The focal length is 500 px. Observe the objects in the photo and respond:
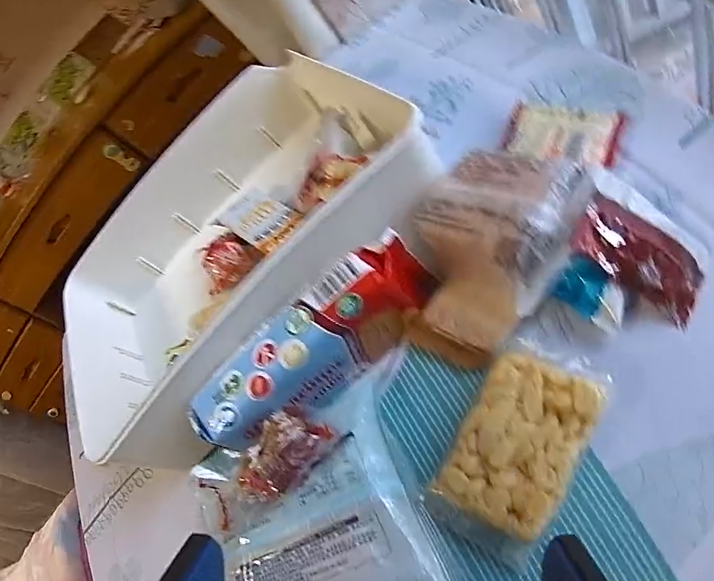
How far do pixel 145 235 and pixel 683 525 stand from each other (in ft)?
1.63

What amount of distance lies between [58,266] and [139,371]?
2.537 feet

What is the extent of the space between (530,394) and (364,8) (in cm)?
49.5

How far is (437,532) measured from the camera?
0.23 metres

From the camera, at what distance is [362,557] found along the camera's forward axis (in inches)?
8.89

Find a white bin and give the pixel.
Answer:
(115, 417)

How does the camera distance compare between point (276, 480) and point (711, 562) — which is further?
point (276, 480)

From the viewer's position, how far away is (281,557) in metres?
0.24

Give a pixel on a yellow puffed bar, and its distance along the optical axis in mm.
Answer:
[518, 448], 210 mm

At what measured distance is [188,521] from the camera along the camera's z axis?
1.093 feet

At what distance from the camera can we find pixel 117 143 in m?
0.91

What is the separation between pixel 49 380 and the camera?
3.886ft

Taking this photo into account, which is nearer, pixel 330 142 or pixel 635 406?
pixel 635 406

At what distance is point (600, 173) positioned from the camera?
0.24 meters

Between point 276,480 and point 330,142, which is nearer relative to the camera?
point 276,480

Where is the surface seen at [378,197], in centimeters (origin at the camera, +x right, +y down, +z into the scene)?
(1.2, -5.4, 27.9)

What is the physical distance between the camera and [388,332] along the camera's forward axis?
0.29 metres

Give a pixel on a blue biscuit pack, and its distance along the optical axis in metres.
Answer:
(276, 368), 0.271 metres

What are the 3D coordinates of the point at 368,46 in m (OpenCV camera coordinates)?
(0.009, -0.279, 0.511)

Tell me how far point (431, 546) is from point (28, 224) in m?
1.06
